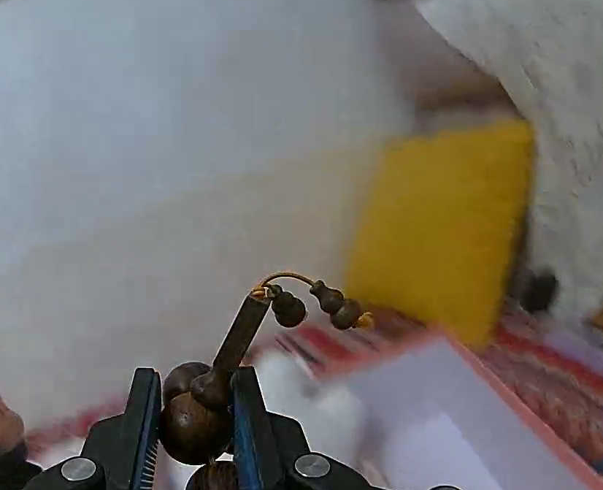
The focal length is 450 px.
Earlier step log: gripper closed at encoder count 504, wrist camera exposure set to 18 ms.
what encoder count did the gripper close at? The gripper closed at encoder count 504.
Who's farther from the camera here, the spot at 51,339 or the spot at 352,58? the spot at 352,58
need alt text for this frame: A gripper holds a string of dark round beads above an open box, with a blurry room behind.
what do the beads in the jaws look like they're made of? dark brown wood
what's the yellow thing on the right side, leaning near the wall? a cushion
is the pink box at 492,448 closer than 10 inches to the camera
Return a boolean. false
If you stretched a string from the spot at 281,97 straight to the pink box at 492,448, how long would it be in inches? 28.0 inches
